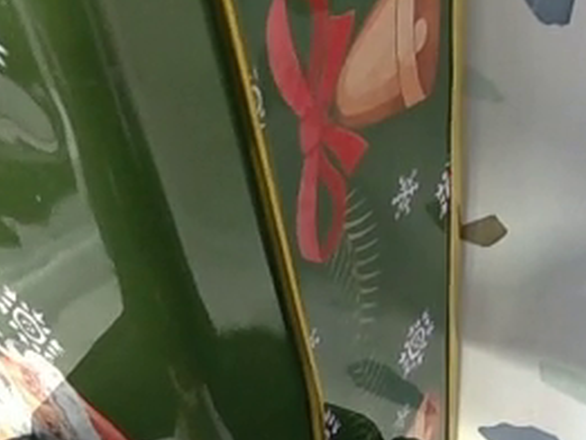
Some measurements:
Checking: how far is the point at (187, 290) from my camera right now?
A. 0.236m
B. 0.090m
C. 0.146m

B.

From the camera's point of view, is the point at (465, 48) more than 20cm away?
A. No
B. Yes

A.

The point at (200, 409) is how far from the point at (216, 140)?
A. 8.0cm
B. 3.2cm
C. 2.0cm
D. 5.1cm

B.

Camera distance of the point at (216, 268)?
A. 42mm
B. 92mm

B.

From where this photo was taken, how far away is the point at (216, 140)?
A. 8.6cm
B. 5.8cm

A.

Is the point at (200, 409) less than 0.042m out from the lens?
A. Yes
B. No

B.

